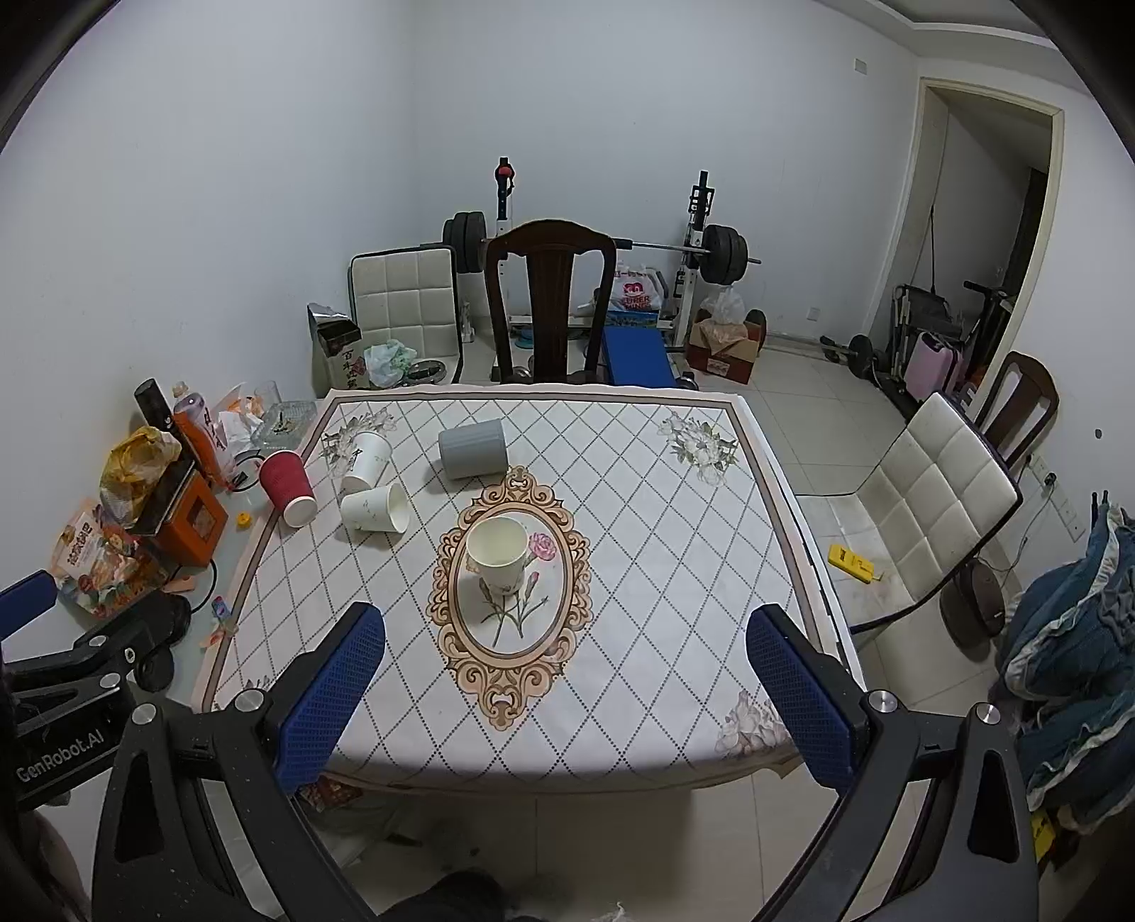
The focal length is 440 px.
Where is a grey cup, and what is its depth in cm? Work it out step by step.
Location: (474, 448)
Edges: (441, 455), (505, 445)
Apparent size = sqrt((505 - 441)^2 + (455 - 445)^2) = 65 px
True size: about 10.0 cm
Distance = focal length * true size / apparent size = 440 * 10.0 / 65 = 67.7 cm
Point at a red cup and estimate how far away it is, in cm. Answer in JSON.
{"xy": [286, 478], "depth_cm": 59.7}
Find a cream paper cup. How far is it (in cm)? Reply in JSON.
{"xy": [499, 552], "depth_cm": 51.0}
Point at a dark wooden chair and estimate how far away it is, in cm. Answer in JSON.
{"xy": [550, 297], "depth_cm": 134.5}
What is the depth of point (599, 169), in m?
1.880
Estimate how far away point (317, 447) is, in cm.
75.0
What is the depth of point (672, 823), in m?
0.850
